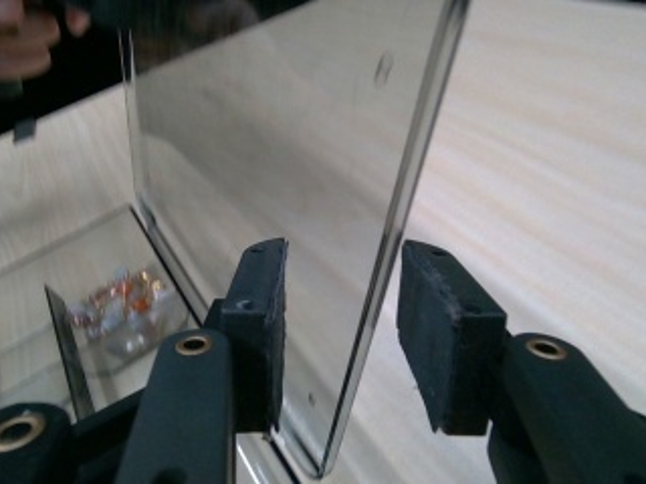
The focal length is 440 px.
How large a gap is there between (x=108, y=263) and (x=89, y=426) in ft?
0.78

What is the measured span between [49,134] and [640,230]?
492 millimetres

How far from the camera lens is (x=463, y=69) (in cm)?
37.3

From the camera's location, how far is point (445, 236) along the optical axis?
0.800 feet

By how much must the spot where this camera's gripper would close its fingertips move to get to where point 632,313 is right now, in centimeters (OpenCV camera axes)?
(13.0, 2.4, 8.1)

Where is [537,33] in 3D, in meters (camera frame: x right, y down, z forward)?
(0.190, -0.185, 0.396)

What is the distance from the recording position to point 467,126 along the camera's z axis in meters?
0.31

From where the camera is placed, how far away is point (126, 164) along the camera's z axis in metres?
0.36

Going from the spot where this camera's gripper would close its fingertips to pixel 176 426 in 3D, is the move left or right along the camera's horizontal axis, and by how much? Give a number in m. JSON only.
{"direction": "left", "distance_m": 0.020}

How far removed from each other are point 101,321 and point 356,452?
159 millimetres

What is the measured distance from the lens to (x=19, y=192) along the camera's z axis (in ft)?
1.18

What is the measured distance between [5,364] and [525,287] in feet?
0.90

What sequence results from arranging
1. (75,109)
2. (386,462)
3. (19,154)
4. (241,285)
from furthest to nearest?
(75,109) → (19,154) → (386,462) → (241,285)

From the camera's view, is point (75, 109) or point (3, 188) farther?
point (75, 109)

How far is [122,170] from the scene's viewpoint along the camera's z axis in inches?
13.97

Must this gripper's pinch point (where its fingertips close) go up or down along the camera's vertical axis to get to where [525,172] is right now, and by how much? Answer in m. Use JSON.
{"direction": "up", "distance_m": 0.048}

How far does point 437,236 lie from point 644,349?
103 millimetres

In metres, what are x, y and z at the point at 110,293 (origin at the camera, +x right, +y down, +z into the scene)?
(-0.128, 0.031, 0.256)

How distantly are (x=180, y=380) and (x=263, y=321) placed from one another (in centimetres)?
1.6

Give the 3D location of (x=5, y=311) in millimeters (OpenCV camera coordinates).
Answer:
(-173, 38, 228)

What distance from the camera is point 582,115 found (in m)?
0.30

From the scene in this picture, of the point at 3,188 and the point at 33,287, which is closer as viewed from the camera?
the point at 33,287

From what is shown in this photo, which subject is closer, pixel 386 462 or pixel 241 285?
pixel 241 285

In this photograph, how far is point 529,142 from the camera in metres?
0.29

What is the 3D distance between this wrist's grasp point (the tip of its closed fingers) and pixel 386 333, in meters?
0.10

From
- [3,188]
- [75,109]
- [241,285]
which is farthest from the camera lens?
[75,109]

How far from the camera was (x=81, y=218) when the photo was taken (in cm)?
31.5
